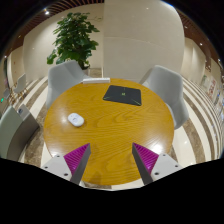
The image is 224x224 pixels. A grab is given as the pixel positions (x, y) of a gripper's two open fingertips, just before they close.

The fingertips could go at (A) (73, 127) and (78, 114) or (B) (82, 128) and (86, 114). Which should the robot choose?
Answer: A

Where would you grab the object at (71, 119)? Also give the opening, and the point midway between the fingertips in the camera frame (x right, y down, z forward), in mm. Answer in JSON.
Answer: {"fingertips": [[68, 123], [81, 115]], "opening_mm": 85, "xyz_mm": [-191, 42, 423]}

